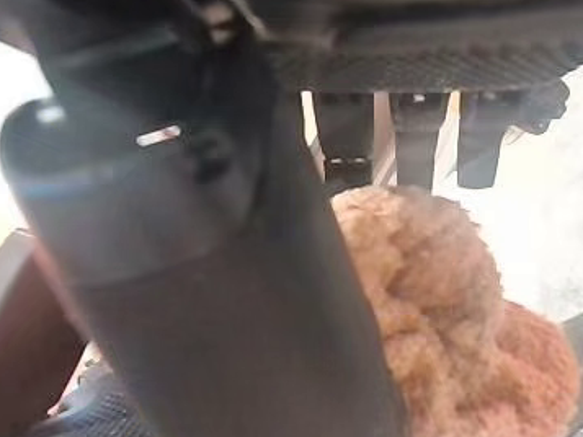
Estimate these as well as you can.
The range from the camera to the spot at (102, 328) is 6.6 cm.
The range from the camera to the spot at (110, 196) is 5.8 cm.
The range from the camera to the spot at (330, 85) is 7.4 cm.
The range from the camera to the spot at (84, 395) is 21.4 cm.
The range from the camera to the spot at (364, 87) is 7.5 cm.
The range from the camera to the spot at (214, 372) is 6.8 cm.
